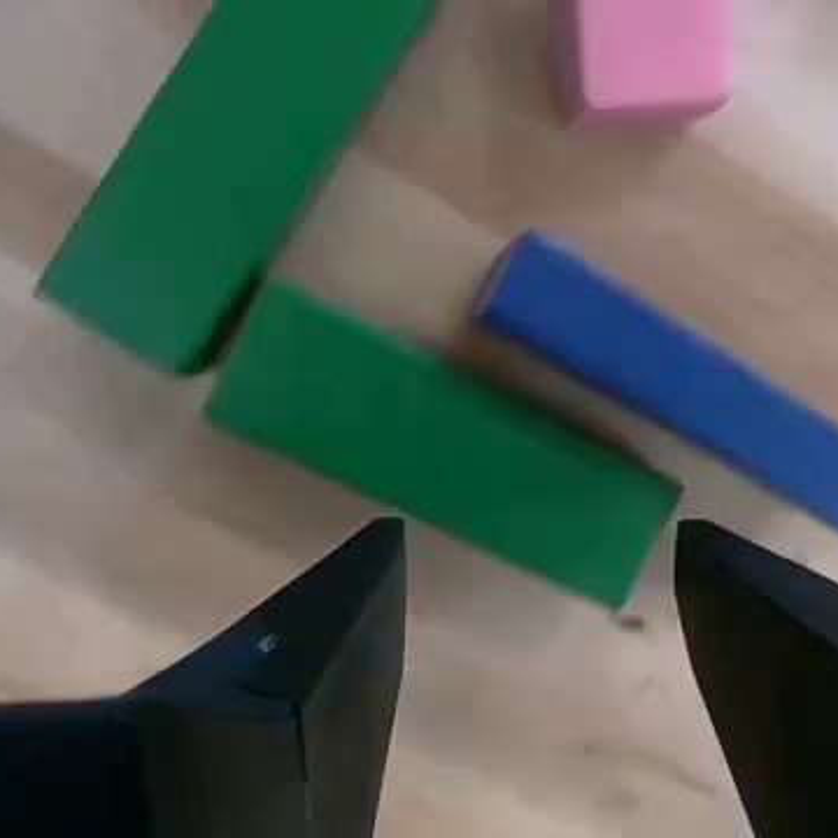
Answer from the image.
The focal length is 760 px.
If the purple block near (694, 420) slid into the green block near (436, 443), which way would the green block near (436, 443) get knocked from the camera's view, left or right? left
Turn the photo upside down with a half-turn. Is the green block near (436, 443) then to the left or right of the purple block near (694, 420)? right
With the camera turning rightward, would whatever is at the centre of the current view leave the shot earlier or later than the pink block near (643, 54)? earlier
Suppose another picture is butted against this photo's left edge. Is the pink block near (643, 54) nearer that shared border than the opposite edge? no
